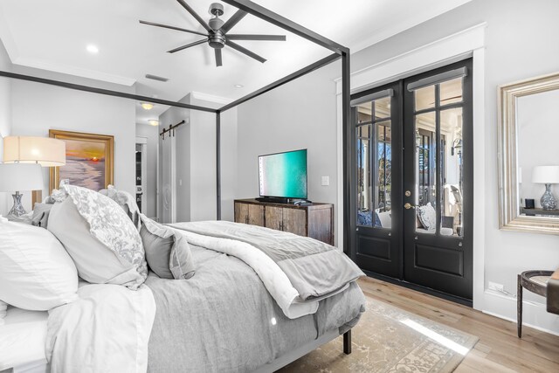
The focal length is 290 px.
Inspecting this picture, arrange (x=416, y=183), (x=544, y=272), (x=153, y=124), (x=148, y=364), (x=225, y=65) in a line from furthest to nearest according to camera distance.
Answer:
(x=153, y=124)
(x=225, y=65)
(x=416, y=183)
(x=544, y=272)
(x=148, y=364)

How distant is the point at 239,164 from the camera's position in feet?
17.2

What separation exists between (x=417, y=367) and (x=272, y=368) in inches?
35.6

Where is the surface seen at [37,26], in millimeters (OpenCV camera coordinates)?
(-2452, -1617, 2949)

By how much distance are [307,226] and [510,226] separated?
1.76 meters

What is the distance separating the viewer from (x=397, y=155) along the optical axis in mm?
3117

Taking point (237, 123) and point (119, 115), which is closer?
point (119, 115)

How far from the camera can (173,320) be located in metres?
1.03

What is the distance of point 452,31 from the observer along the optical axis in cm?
260

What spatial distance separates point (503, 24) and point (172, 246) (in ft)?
9.52

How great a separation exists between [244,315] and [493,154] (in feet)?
7.65

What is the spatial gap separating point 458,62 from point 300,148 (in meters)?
2.00

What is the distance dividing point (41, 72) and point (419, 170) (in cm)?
482

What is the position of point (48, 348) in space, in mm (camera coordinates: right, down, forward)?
(-668, 470, 843)

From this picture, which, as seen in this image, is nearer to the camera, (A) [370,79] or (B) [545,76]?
(B) [545,76]

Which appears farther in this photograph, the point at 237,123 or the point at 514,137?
the point at 237,123

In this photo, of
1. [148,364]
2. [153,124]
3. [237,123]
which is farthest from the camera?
[153,124]

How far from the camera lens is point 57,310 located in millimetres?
918

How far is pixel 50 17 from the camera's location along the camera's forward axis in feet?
9.20

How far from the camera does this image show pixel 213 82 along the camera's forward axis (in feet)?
14.8

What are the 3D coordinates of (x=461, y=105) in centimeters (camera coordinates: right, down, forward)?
(164, -73, 263)

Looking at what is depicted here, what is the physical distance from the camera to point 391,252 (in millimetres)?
3162

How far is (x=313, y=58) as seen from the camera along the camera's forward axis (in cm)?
365
